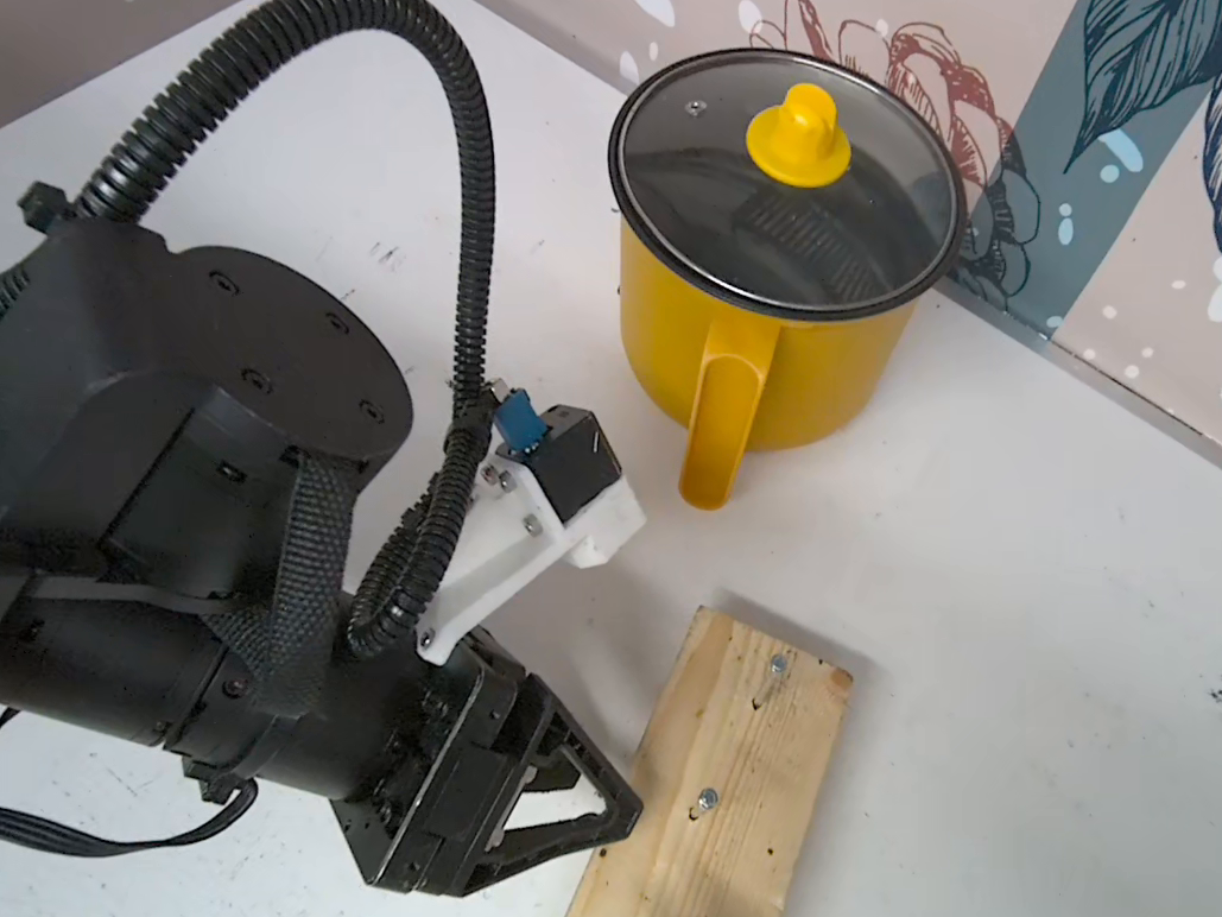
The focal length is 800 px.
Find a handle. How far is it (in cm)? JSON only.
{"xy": [741, 335], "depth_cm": 34.6}
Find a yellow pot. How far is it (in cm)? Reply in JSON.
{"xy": [780, 177], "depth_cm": 36.7}
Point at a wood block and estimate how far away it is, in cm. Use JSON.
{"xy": [749, 712], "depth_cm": 35.3}
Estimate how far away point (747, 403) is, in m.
0.36
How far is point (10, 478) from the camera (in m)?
0.15
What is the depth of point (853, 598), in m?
0.43
